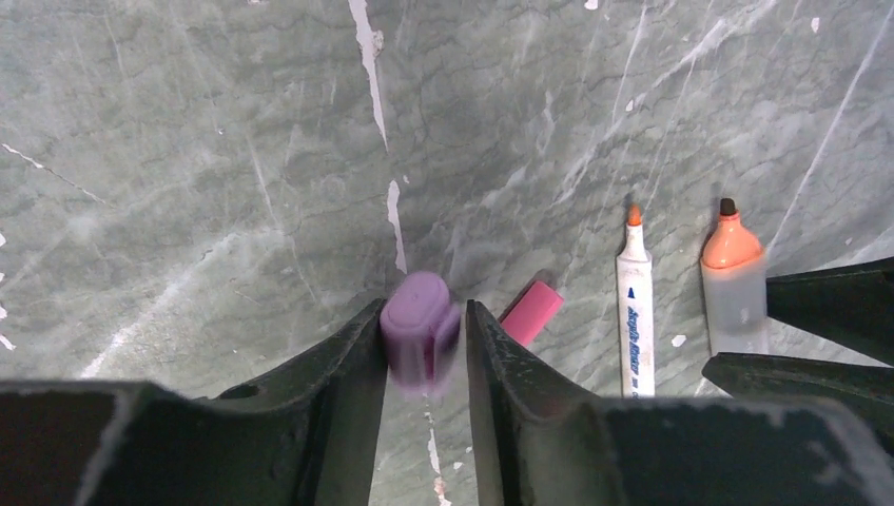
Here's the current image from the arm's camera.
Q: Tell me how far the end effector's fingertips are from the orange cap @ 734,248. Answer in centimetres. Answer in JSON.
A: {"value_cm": 12.4}
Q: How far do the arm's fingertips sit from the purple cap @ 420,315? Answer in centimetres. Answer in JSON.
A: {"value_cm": 2.3}
